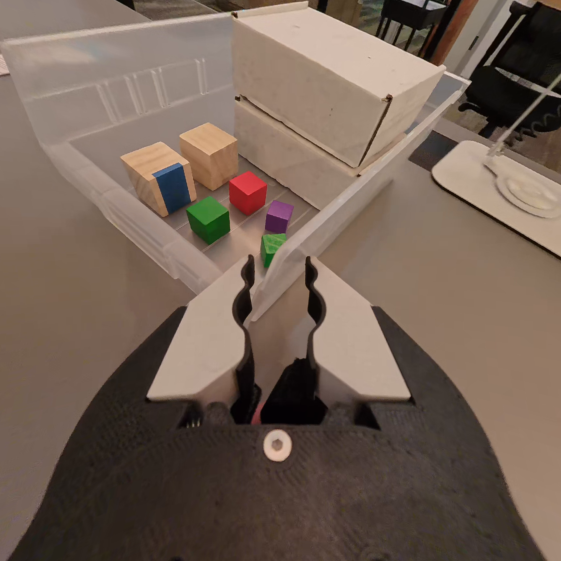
<question>Estimate the camera's range to the plain wooden cube at (x=209, y=154). Use millimeters.</question>
<answer>about 208 millimetres</answer>
<question>How much farther away does the point at (x=327, y=219) sit than the point at (x=132, y=357)? Use millimeters.</question>
<answer>about 59 millimetres</answer>
<question>What's the spatial distance between the point at (x=405, y=344) and the point at (x=539, y=156)? Use millimeters.</question>
<answer>about 3235 millimetres</answer>
<question>Tell me how far it is between the plain wooden cube at (x=209, y=154) and the point at (x=132, y=357). Use millimeters.</question>
<answer>about 192 millimetres</answer>
<question>Could you work out the distance between the point at (x=429, y=59) and the point at (x=327, y=219)? Use millimeters.</question>
<answer>about 1920 millimetres</answer>
<question>How much distance lies between the point at (x=462, y=538) and the point at (x=390, y=398), point to point? Use millimeters.</question>
<answer>about 26 millimetres</answer>
<question>The point at (x=405, y=344) — depth? Use millimeters.</question>
<answer>about 78 millimetres</answer>
<question>What's the z-distance of the point at (x=462, y=538) from the camera? Use millimeters.</question>
<answer>about 38 millimetres</answer>
